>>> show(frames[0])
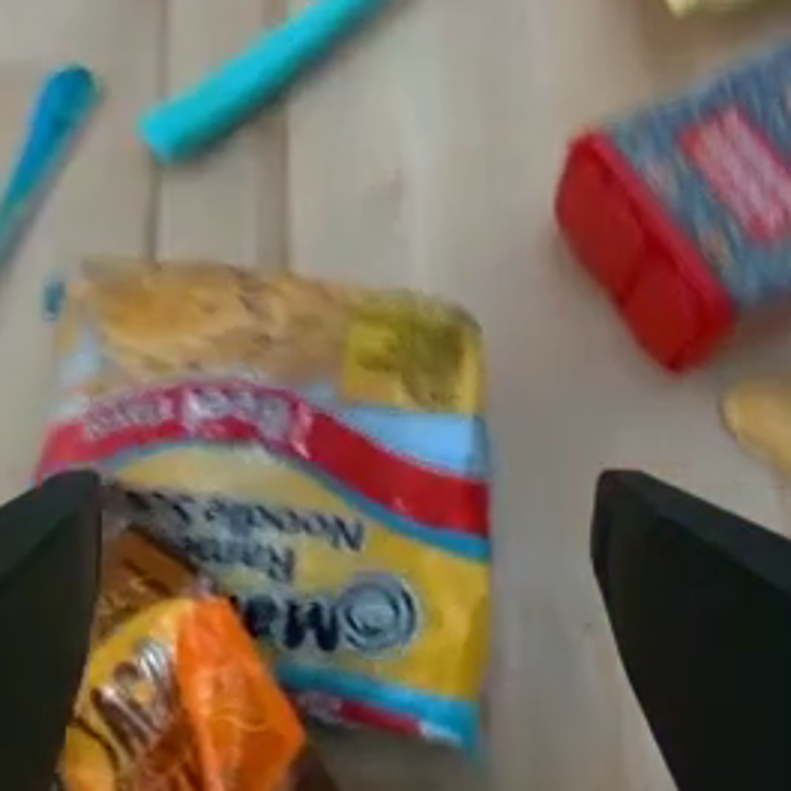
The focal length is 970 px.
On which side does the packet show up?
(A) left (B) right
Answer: (A) left
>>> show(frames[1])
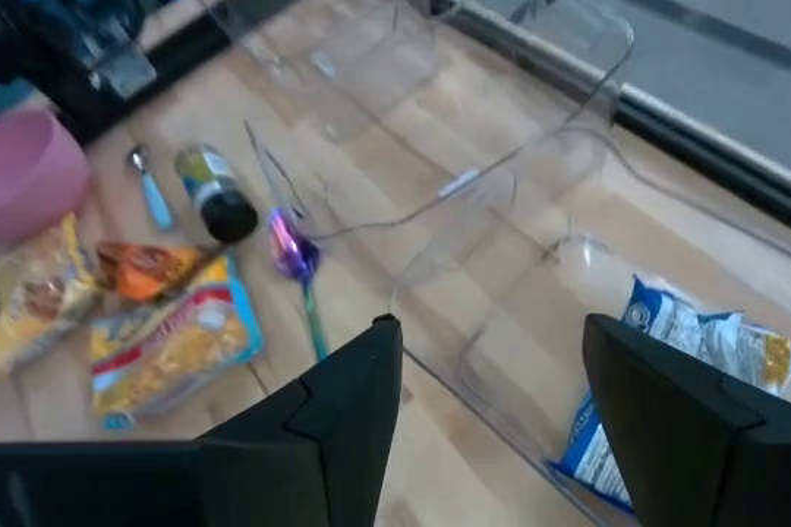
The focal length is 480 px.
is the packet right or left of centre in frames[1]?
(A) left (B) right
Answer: (B) right
